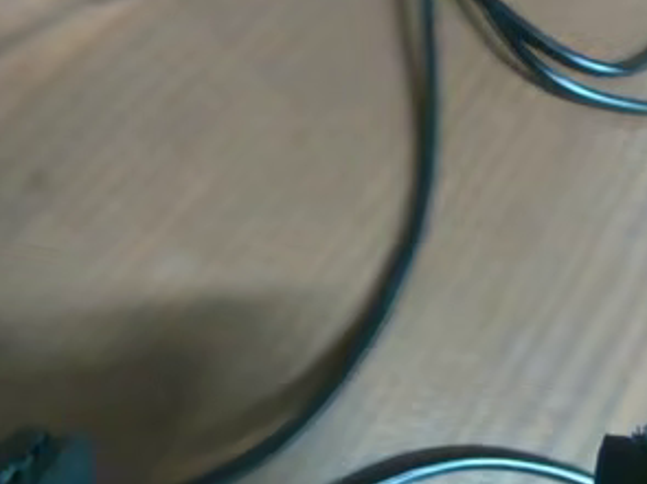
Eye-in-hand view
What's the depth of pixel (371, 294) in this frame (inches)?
Around 7.0 inches.
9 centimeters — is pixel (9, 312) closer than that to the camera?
Nope.
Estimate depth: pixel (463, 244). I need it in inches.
7.4 inches.
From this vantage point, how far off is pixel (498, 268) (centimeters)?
That's 18.8 centimeters.
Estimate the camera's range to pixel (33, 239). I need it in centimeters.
Roughly 16.1 centimeters from the viewpoint.
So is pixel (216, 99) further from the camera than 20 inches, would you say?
Nope.
